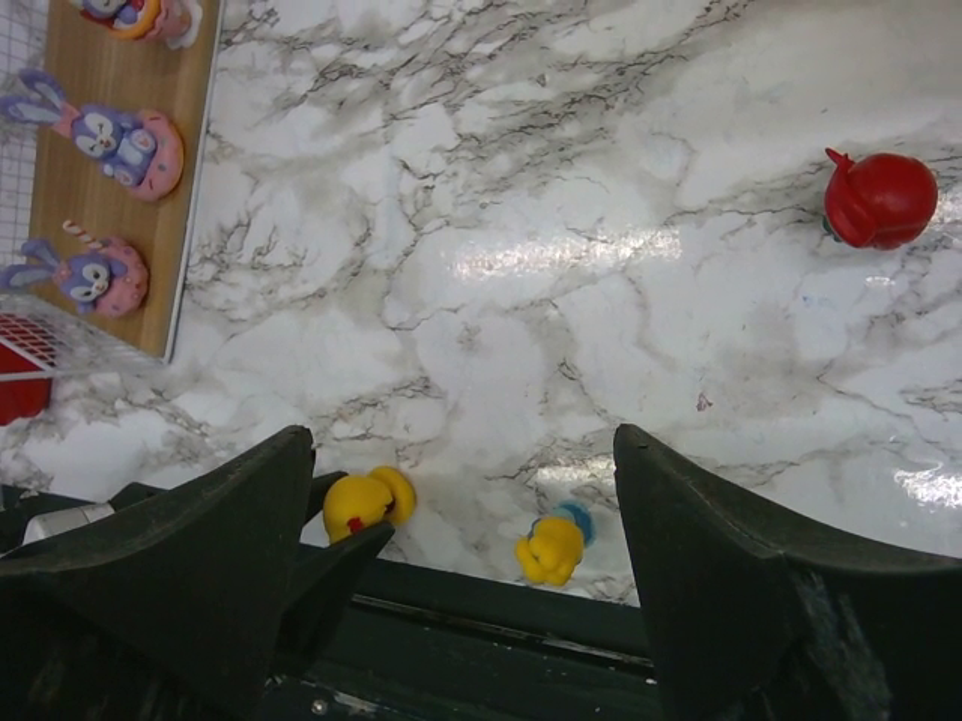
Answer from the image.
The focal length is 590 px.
I'm curious how wide the small yellow duck toy at (358, 502) is. Round it. ~3 cm
How far does the camera sit from the small red toy at (880, 196)? Round it. ~21 cm
Please, the length of the small yellow duck toy at (358, 502)? Round it. ~6 cm
